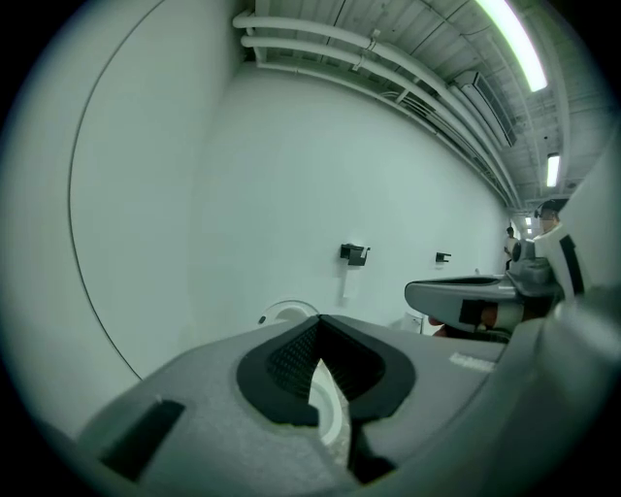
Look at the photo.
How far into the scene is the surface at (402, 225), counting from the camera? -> 1.129 m
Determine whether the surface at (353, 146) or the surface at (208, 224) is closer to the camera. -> The surface at (208, 224)
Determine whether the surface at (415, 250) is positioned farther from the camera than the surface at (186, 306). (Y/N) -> Y
